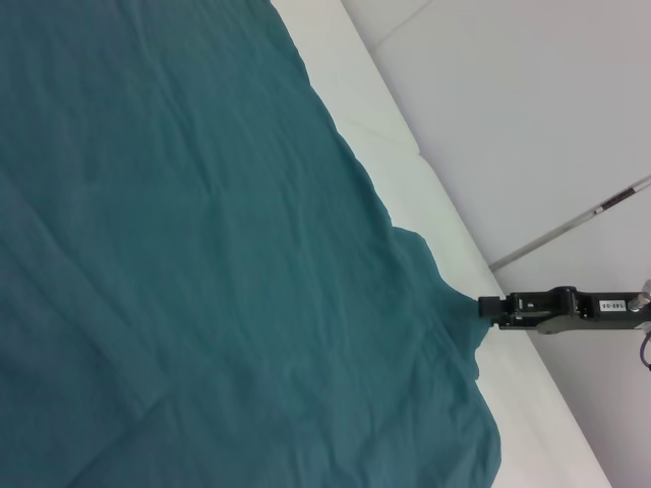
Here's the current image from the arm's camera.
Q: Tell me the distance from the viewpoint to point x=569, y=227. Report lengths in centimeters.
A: 76.3 cm
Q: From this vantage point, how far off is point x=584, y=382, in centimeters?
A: 75.7 cm
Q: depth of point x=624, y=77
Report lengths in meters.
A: 0.745 m
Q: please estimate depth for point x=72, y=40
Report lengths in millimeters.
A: 347 mm
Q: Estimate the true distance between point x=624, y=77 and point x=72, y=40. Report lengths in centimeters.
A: 64.5 cm
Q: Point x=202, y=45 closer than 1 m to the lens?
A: Yes
